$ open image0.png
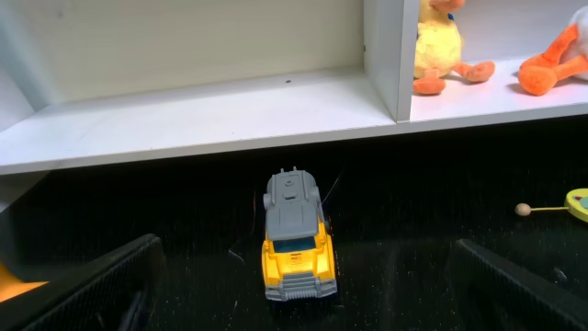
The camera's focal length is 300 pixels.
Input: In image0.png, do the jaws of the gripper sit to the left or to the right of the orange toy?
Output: left
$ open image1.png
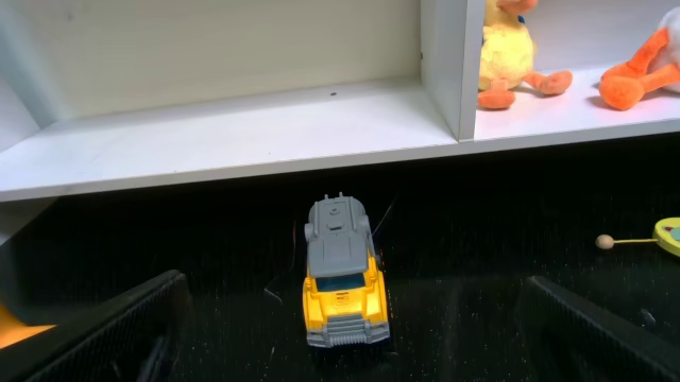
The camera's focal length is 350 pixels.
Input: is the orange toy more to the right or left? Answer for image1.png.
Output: right
